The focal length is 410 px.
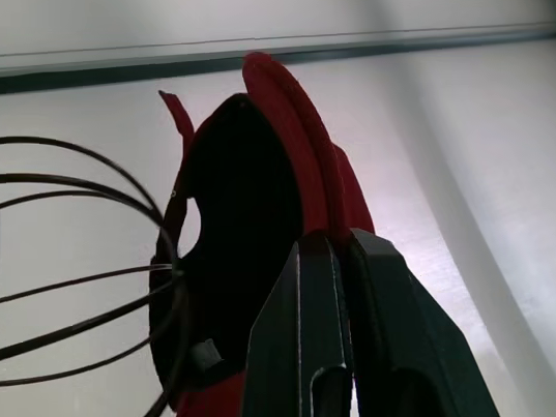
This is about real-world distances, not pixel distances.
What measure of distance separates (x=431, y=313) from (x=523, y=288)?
83.6cm

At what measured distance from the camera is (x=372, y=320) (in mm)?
67

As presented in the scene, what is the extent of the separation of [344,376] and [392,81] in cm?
89.1

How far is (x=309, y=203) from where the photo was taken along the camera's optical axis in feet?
0.33

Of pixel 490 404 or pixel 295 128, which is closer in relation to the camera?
pixel 490 404

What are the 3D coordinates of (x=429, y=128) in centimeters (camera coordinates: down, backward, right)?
(-16.5, -85.1, 31.2)

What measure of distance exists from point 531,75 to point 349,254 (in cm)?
113.2

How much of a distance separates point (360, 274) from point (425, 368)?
0.067 feet

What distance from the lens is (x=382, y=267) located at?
76 mm

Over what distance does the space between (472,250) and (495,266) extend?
0.172 feet

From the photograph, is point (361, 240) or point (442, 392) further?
point (361, 240)

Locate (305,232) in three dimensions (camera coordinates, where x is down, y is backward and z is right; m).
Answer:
(0.006, -0.103, 0.007)

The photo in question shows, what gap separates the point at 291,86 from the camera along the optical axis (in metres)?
0.11

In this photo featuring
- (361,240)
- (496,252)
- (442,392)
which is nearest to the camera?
(442,392)

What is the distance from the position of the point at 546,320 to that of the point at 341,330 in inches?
34.26

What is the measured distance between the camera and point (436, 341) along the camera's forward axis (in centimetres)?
6.5

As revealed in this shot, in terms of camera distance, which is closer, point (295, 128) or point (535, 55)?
point (295, 128)

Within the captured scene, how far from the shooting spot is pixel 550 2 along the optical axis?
1090 mm

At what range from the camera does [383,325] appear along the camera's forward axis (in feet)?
0.22

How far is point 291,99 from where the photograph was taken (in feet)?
0.36

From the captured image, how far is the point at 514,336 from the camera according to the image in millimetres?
728

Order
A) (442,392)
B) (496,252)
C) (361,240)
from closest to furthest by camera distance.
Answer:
(442,392)
(361,240)
(496,252)

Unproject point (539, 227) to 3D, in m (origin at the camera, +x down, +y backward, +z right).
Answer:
(0.038, -0.844, 0.536)
